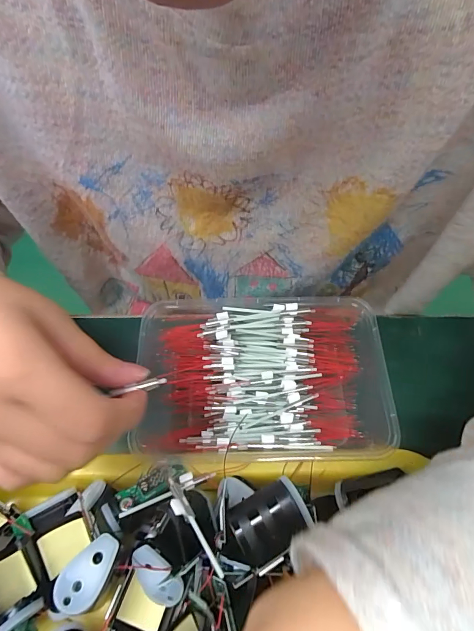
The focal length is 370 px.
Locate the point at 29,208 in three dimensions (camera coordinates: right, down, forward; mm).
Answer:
(-148, -77, 260)

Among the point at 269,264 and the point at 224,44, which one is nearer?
the point at 224,44

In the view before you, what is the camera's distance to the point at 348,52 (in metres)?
0.155

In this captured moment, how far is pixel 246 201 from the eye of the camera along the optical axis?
9.04 inches

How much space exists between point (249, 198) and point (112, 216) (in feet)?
0.297

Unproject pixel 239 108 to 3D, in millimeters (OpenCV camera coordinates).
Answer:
(1, -105, 184)

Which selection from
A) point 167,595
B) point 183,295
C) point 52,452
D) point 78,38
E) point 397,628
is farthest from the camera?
point 183,295

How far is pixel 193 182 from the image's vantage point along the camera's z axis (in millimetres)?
216

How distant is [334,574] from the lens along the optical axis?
4.86 inches

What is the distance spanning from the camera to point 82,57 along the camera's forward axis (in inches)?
6.93

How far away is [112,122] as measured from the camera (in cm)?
19.9

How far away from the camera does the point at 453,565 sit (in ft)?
0.386

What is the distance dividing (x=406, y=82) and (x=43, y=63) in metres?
0.177

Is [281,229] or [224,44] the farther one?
[281,229]

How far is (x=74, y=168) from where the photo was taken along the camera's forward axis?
21.6 cm

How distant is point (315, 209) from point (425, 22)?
0.100 m

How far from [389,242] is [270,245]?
0.096 metres

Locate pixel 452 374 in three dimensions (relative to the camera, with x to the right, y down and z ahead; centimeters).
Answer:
(17.3, 4.7, 29.3)

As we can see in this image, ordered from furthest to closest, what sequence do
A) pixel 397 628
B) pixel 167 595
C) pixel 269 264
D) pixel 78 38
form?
1. pixel 269 264
2. pixel 167 595
3. pixel 78 38
4. pixel 397 628

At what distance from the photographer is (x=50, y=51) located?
0.581ft

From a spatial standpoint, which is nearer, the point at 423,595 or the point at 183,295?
the point at 423,595

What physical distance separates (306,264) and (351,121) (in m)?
0.101

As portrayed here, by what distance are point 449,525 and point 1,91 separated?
0.922 feet
